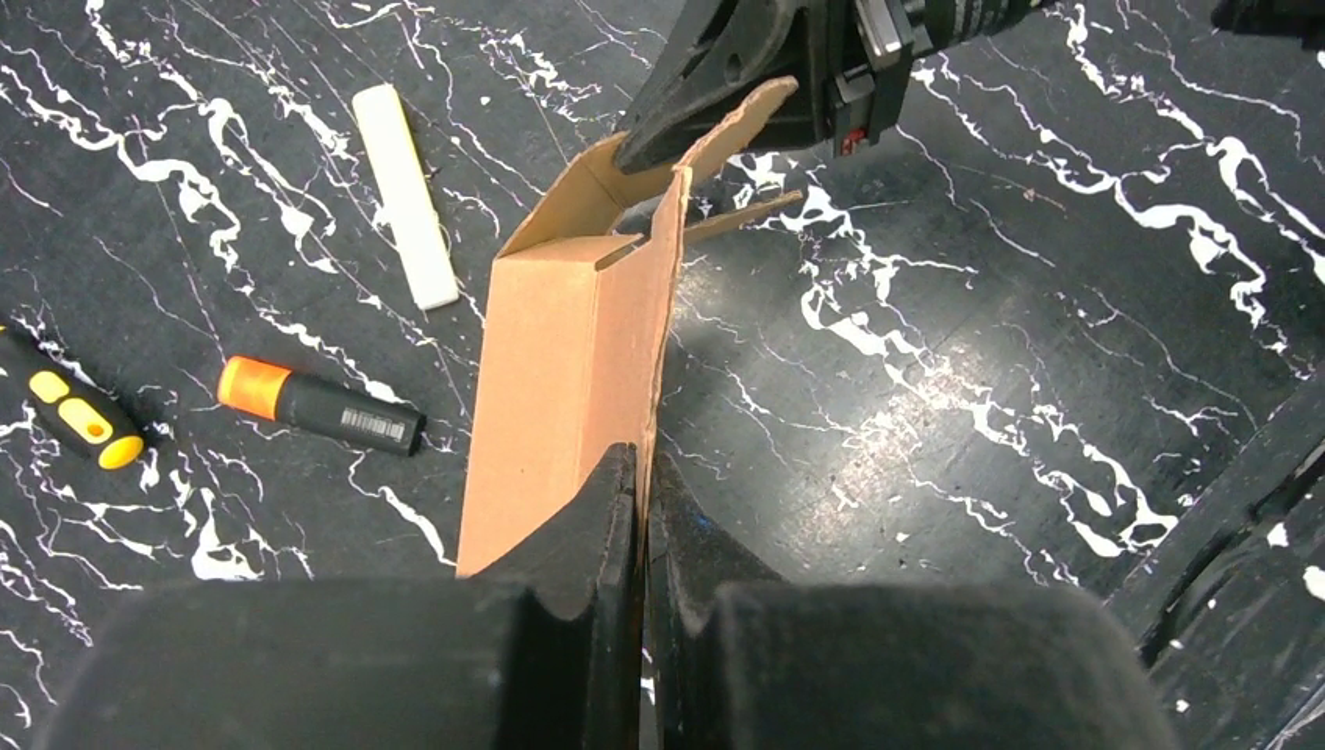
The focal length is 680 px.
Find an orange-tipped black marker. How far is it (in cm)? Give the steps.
Pixel: (288, 397)
Opposite edges: (220, 377), (420, 434)
Apparent size = √((420 - 220)² + (434 - 377)²) = 208 px
Real size ≈ 10.8 cm
Depth = focal length · real size / apparent size = 680 · 10.8 / 208 = 35.3 cm
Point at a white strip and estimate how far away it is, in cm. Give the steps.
Pixel: (392, 157)
Opposite edges: (370, 88), (440, 305)
Apparent size = √((440 - 370)² + (305 - 88)²) = 228 px
Real size ≈ 11.9 cm
Depth = focal length · real size / apparent size = 680 · 11.9 / 228 = 35.5 cm
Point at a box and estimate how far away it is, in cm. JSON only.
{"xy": [549, 280], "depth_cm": 23.7}
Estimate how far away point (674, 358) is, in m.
0.35
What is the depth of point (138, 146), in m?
0.37
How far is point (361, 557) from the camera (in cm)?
35.6
